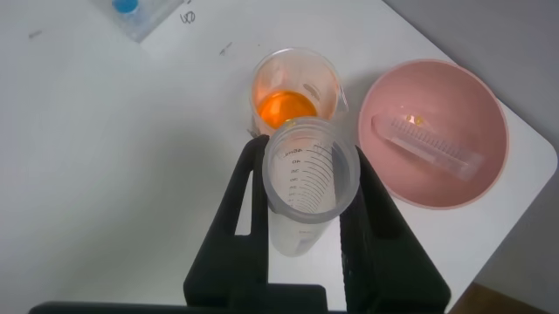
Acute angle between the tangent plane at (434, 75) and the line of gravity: 22°
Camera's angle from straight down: 9°
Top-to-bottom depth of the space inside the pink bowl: 0.068 m
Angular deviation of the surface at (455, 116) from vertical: 28°
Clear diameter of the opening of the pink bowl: 0.136 m
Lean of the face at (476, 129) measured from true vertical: 19°
